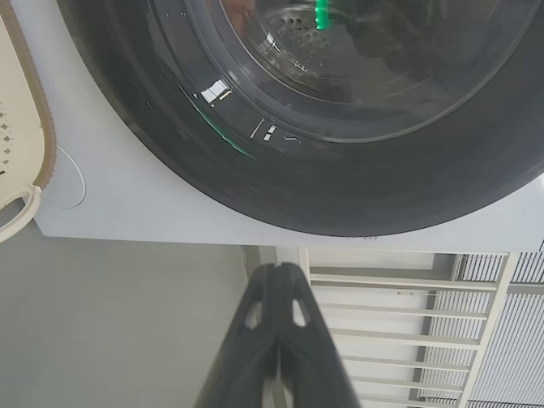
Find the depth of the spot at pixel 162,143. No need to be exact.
37 cm.
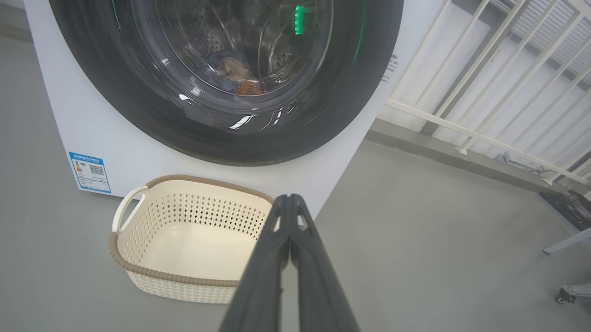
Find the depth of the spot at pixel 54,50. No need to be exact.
30 cm.
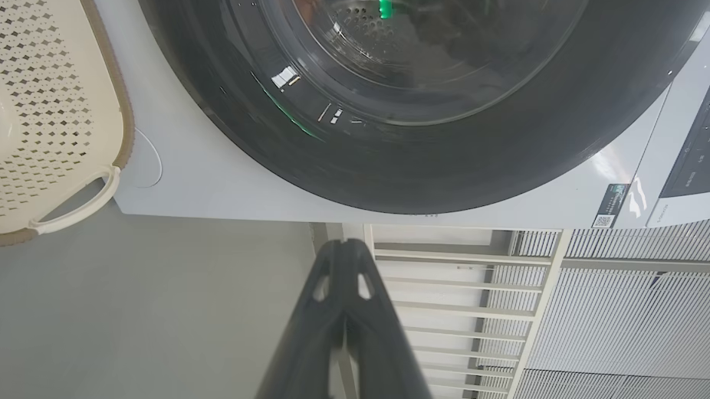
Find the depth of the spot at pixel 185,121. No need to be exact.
41 cm.
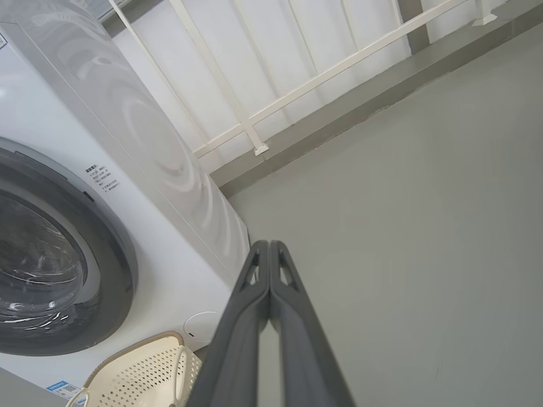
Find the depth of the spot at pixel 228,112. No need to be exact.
115 cm.
